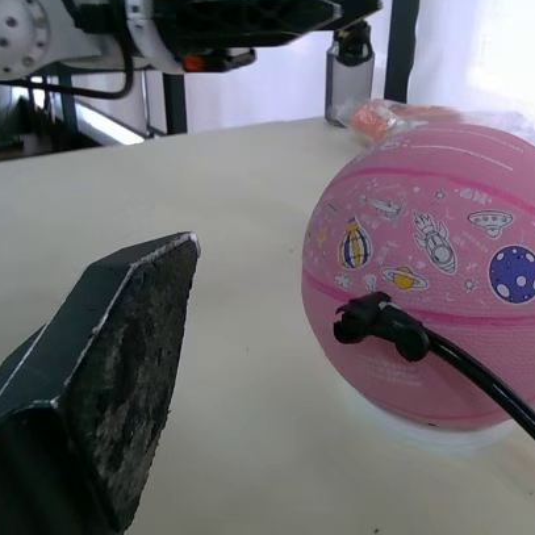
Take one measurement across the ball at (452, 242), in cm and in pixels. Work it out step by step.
True span ≈ 16.4 cm
Opposite edges: (424, 424), (471, 124)
Span in the image = √((471 − 424)² + (424 − 124)²) = 304 px
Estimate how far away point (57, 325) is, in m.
0.064
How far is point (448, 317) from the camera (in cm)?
23.2
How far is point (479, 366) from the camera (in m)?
0.208
